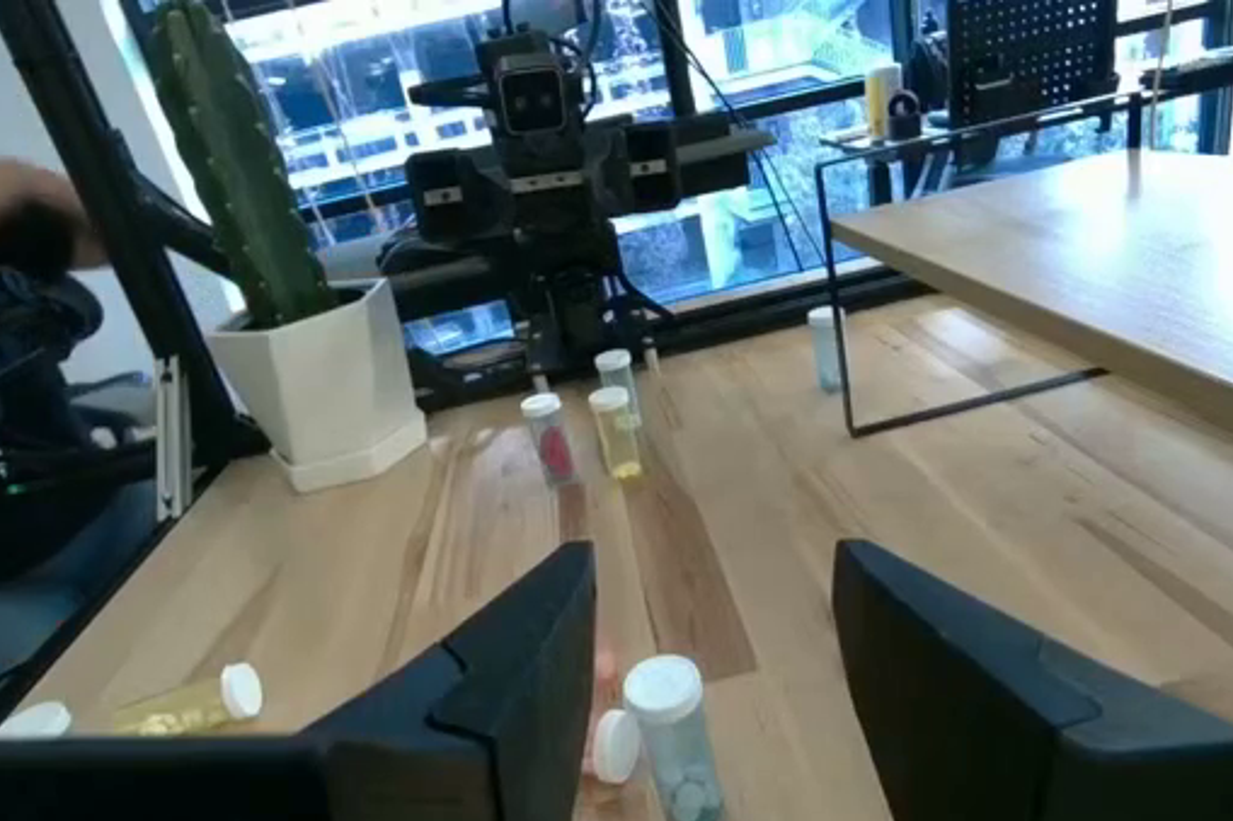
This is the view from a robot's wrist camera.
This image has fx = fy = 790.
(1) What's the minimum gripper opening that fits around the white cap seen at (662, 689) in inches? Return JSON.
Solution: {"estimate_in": 1.0}
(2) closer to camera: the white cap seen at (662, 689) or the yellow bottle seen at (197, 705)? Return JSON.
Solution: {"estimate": "white cap"}
